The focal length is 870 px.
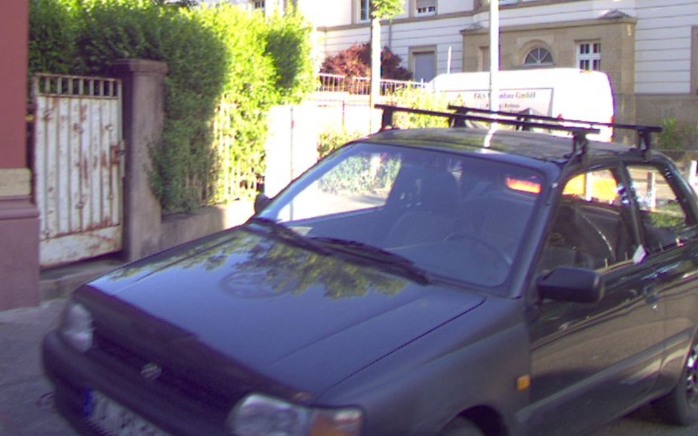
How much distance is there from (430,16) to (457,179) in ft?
105

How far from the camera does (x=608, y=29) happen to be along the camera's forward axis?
94.8 ft

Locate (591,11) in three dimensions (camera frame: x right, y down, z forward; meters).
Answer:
(7.71, -6.49, 29.23)

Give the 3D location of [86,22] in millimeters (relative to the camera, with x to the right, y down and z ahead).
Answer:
(-2168, -1545, 6828)

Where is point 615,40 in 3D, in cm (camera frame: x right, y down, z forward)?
(828, -547, 2876)

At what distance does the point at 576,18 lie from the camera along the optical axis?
29.6 metres

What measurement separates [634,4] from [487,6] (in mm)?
5434

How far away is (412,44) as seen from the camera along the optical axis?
1430 inches

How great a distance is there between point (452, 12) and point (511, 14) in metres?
3.51

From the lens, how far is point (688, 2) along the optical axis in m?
27.6

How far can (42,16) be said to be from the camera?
10081 mm

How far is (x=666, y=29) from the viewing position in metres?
28.2

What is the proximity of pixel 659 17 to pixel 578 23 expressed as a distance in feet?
8.02

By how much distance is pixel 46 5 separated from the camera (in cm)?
1021

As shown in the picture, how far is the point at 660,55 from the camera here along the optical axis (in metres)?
28.4

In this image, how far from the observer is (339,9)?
130 ft
